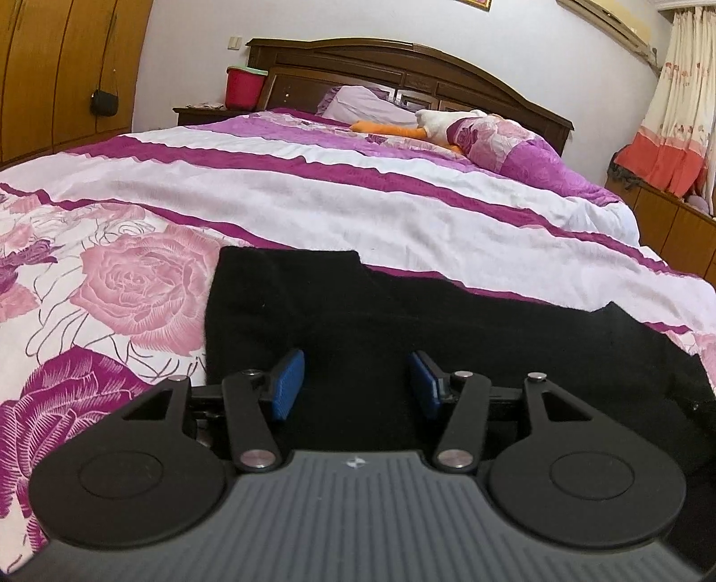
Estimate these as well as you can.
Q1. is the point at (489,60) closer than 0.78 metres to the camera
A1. no

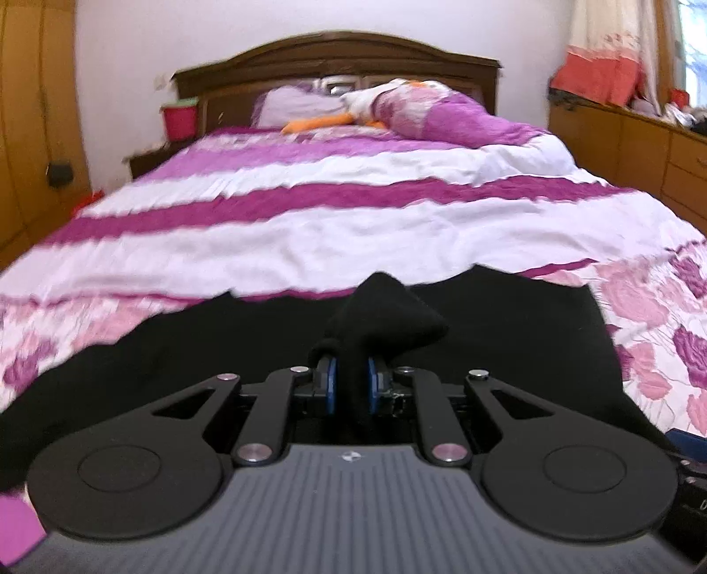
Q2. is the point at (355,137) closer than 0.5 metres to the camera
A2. no

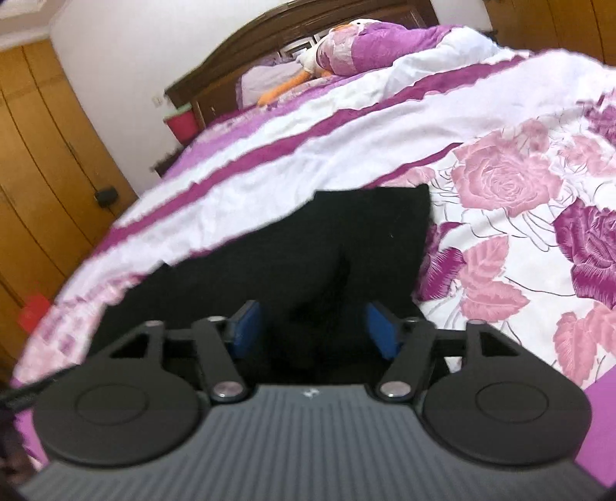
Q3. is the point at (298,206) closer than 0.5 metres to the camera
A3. yes

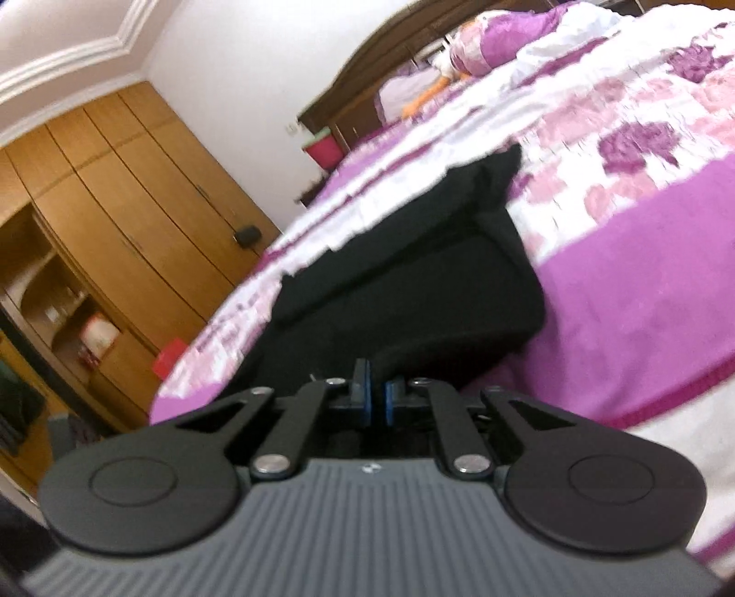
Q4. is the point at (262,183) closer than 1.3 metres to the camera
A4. no

